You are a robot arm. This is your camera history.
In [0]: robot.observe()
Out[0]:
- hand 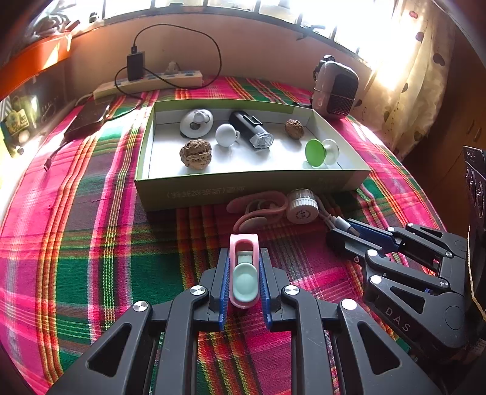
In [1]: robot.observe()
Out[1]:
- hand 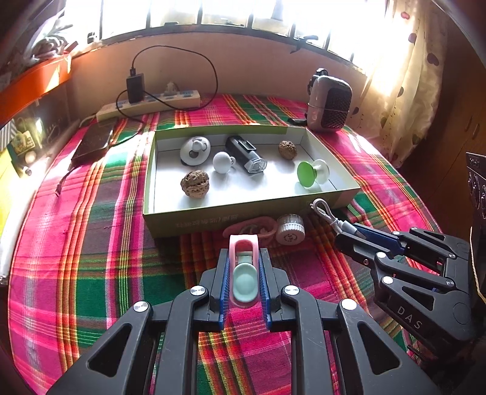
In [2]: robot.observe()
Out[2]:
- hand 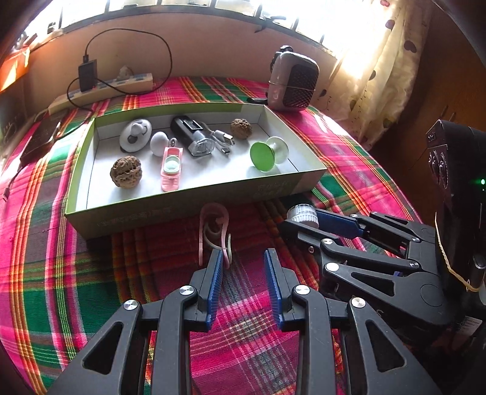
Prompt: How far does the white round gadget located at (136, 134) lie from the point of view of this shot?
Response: Around 170 millimeters.

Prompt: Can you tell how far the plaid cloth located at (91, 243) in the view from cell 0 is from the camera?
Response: The plaid cloth located at (91, 243) in the view from cell 0 sits about 110 millimeters away.

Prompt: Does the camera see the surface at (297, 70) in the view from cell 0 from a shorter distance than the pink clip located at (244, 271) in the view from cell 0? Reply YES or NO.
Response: NO

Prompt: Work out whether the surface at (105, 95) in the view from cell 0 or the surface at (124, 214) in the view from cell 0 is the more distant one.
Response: I think the surface at (105, 95) in the view from cell 0.

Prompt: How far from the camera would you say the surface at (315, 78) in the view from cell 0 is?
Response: About 350 millimeters.

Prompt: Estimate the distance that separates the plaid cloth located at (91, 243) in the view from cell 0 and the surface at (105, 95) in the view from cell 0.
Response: Roughly 355 millimeters.

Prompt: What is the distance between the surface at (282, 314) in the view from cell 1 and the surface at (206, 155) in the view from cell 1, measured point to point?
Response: My estimate is 205 millimeters.

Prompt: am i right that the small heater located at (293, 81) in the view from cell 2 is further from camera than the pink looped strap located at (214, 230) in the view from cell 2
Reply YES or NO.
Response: YES

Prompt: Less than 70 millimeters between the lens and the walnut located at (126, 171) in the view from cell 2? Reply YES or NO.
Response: NO

